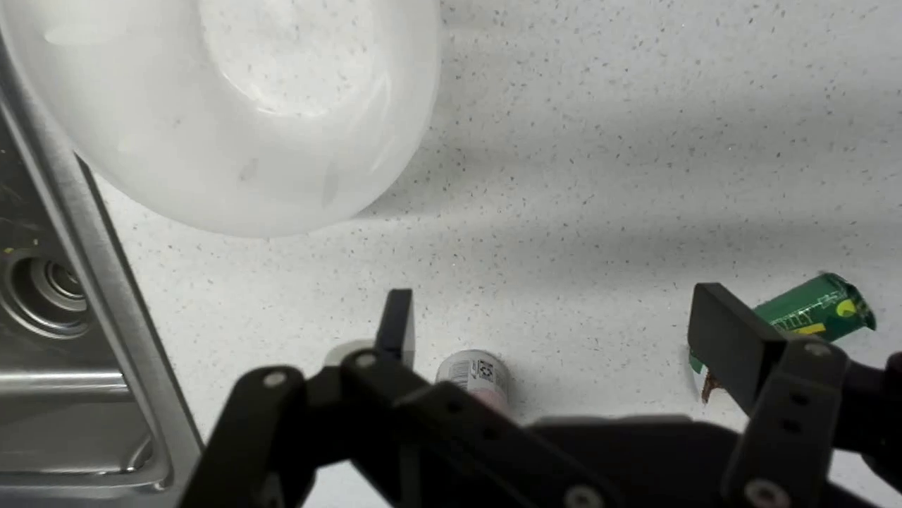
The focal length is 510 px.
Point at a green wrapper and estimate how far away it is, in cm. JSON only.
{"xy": [820, 311], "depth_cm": 34.4}
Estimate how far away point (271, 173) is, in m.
0.311
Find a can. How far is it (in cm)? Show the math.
Position in the image: (464, 369)
Opposite edges: (445, 359), (508, 388)
Size in pixels = √((508 - 445)² + (388 - 359)²) = 69 px
Physical size ≈ 5.2 cm
Depth = focal length × physical size / size in pixels = 510 × 5.2 / 69 = 38.4 cm
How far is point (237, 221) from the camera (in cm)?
27.1
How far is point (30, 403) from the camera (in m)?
0.582
